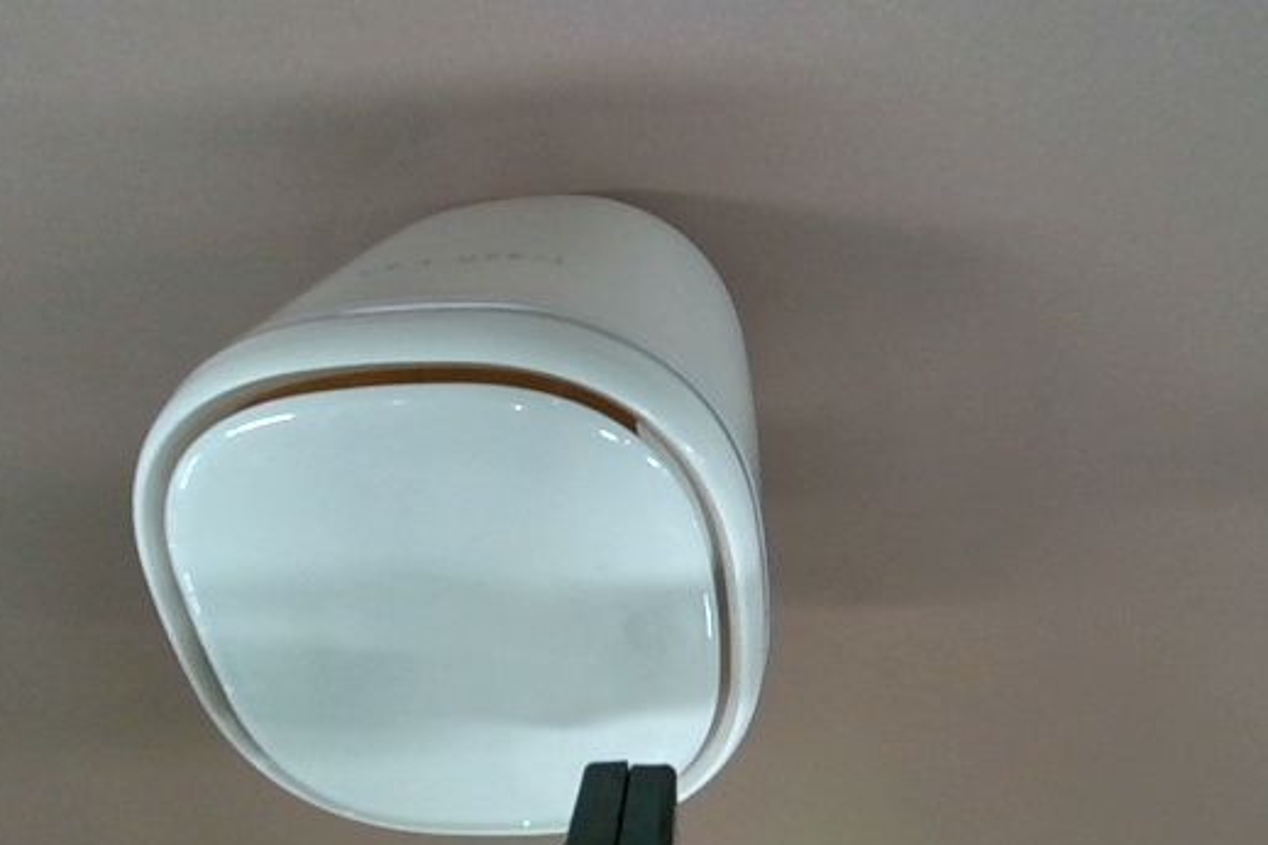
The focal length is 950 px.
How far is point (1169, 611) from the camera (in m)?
0.354
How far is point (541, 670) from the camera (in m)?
0.207
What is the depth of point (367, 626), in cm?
20.2
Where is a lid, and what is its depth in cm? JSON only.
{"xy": [450, 597], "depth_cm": 19.8}
